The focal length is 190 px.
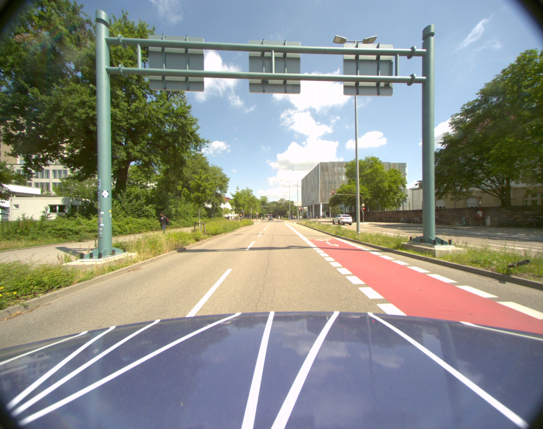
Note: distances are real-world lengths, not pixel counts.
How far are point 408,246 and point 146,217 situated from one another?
1844 cm

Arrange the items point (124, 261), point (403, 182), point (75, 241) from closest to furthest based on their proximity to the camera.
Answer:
point (124, 261) < point (75, 241) < point (403, 182)

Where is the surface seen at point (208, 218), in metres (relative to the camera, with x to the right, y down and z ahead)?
(-11.45, 0.32, 34.07)

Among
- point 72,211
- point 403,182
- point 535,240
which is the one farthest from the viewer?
point 403,182

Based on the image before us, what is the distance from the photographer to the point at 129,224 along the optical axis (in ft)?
48.1

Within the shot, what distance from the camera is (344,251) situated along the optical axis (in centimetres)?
836

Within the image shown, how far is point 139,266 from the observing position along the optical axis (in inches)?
251

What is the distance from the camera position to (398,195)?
149 feet

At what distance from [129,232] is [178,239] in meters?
7.39

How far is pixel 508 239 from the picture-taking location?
13126 mm

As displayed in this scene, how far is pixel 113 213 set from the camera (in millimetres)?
13499

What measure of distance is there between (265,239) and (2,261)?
11.0m

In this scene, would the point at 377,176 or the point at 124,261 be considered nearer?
the point at 124,261

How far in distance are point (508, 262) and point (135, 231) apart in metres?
19.1

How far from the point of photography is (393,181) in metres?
41.3

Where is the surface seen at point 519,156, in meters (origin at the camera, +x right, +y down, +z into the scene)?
(20.96, -5.06, 16.22)

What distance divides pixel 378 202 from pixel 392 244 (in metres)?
51.0

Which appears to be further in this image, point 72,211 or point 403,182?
point 403,182

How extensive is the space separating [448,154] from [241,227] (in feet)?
88.5

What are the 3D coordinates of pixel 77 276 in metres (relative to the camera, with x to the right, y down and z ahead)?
(-4.98, 1.51, 4.86)

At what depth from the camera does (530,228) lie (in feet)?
60.3

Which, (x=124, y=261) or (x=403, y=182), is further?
(x=403, y=182)

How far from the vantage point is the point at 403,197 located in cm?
4476
